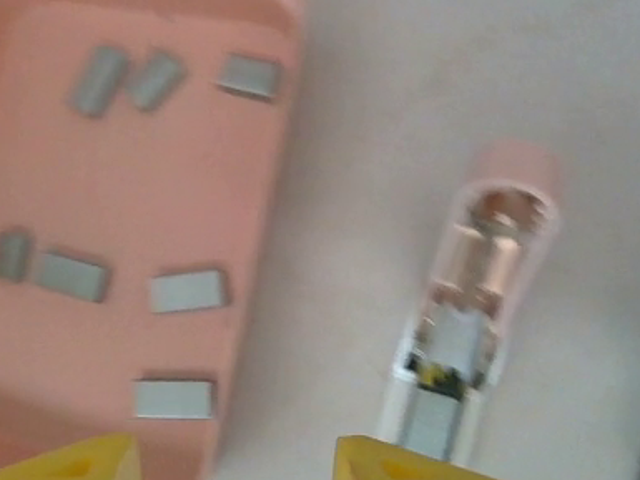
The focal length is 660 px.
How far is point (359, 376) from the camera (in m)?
0.21
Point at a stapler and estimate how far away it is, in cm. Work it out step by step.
Pixel: (474, 316)
Edges: (425, 297), (508, 328)
Size in pixels = √((508 − 425)² + (328 − 297)²) = 89 px
Actual size ≈ 2.4 cm
Distance = focal length × actual size ÷ size in pixels = 660 × 2.4 ÷ 89 = 17.8 cm
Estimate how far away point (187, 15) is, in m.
0.24
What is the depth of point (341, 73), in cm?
22.6
